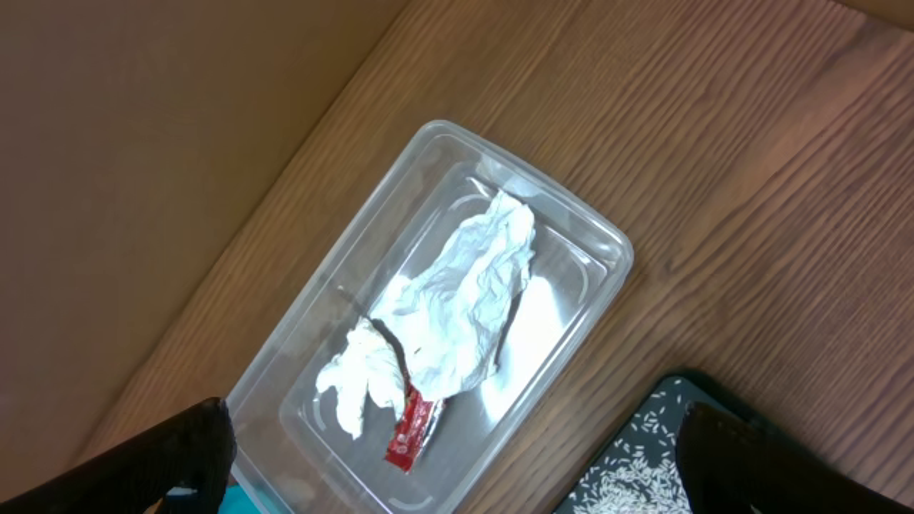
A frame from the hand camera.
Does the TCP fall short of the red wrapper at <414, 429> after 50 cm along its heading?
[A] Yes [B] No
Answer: [B] No
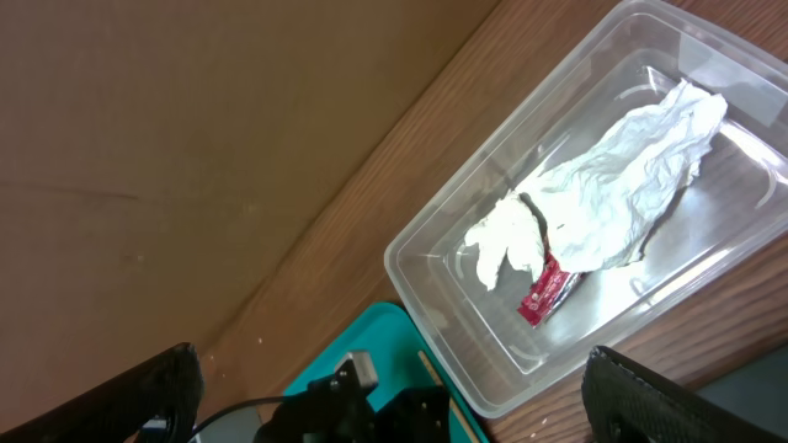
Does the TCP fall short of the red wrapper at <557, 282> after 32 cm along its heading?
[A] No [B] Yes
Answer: [A] No
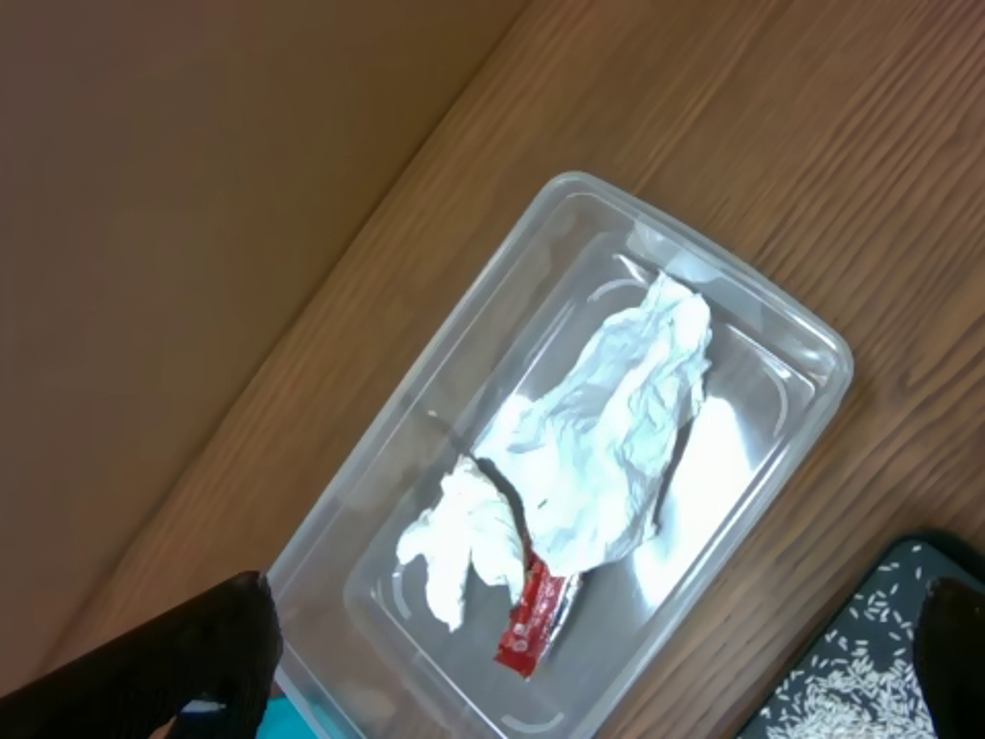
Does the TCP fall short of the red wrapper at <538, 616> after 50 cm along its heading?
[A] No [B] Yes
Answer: [A] No
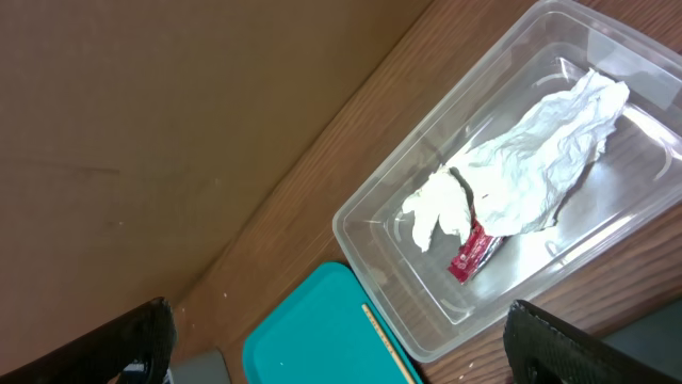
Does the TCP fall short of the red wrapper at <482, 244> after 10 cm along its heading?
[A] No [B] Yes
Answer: [B] Yes
